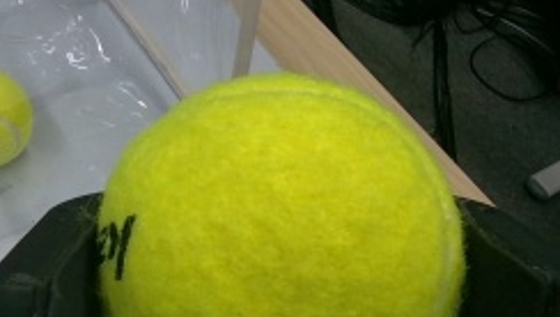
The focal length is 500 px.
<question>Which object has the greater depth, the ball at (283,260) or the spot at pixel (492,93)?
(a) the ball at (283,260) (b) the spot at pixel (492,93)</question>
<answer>(b) the spot at pixel (492,93)</answer>
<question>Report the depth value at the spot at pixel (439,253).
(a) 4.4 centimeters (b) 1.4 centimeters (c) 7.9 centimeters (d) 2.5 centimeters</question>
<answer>(c) 7.9 centimeters</answer>
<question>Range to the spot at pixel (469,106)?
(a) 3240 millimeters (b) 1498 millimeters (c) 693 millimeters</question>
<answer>(b) 1498 millimeters</answer>
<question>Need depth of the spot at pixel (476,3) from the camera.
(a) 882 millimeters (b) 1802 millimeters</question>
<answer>(b) 1802 millimeters</answer>
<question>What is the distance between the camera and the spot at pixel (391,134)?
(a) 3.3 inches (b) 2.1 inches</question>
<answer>(a) 3.3 inches</answer>
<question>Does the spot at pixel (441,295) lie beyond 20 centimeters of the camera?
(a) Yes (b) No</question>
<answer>(b) No</answer>
